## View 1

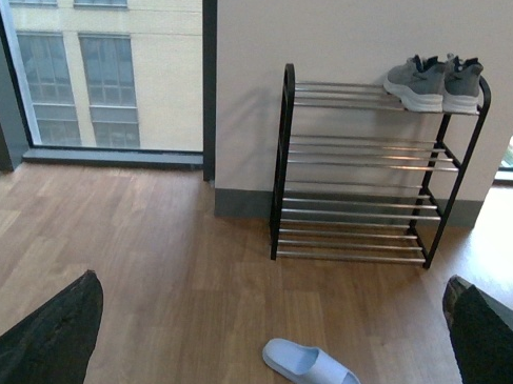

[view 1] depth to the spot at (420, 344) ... 0.901 meters
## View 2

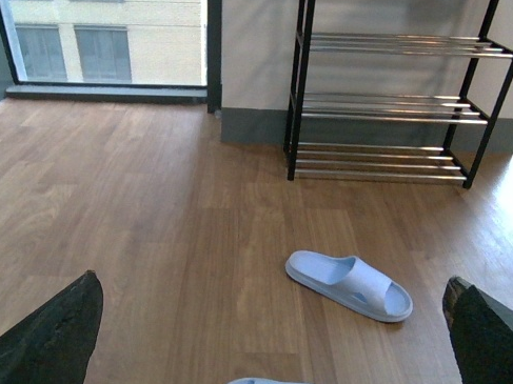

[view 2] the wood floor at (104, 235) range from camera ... 0.935 meters
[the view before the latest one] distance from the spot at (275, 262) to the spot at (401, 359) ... 0.373 meters
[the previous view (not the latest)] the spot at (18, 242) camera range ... 1.138 meters
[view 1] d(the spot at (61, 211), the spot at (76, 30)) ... 0.629 meters
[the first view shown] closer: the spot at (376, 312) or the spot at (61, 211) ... the spot at (376, 312)
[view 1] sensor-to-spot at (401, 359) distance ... 0.871 meters
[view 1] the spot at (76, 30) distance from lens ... 1.406 meters
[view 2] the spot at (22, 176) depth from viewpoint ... 1.158 meters
